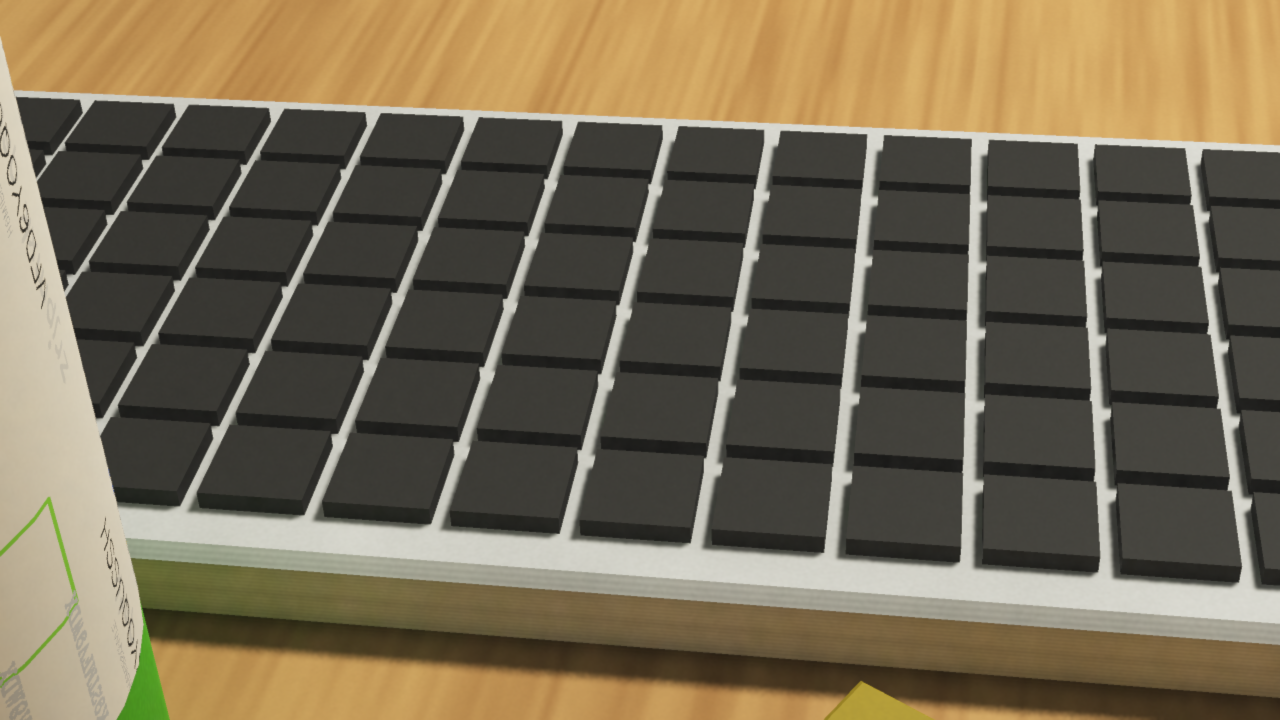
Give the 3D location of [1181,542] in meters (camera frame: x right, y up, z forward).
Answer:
(0.075, -0.025, 0.281)

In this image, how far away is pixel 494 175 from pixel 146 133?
0.227ft

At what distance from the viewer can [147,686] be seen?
0.790ft

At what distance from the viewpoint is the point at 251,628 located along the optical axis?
298 millimetres

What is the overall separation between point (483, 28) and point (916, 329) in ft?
0.531

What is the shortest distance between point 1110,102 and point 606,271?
13.0cm

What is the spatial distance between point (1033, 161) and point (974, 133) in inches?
0.70

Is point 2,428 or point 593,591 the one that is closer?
point 2,428

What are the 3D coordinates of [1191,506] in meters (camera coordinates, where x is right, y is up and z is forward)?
(0.078, -0.021, 0.287)

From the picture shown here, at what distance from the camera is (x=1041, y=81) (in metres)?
0.419

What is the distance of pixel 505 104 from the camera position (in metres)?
0.419

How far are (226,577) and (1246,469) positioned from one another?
149mm

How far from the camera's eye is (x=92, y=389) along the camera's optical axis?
1.041ft

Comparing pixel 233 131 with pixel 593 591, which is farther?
pixel 233 131

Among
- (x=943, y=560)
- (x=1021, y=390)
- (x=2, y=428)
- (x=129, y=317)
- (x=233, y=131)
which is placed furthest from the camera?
(x=233, y=131)

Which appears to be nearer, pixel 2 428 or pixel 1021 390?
pixel 2 428

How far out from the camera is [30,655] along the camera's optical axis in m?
0.210

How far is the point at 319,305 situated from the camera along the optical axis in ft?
1.094

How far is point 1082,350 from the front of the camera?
0.317m

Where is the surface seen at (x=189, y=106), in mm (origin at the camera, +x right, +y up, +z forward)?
(-87, 49, 388)

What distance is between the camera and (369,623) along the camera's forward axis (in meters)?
0.294

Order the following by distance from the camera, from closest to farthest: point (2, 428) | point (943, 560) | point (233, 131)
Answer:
point (2, 428)
point (943, 560)
point (233, 131)

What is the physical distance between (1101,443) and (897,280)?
48 millimetres
